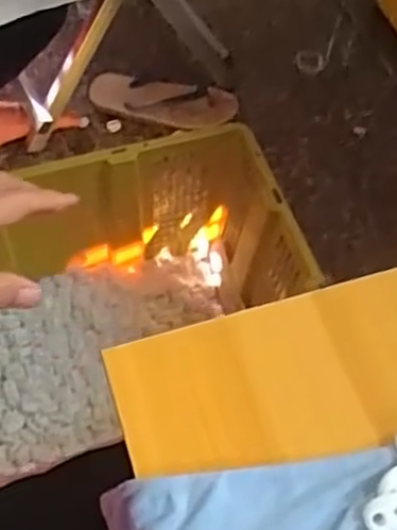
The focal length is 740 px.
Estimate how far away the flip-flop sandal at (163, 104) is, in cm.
121.0
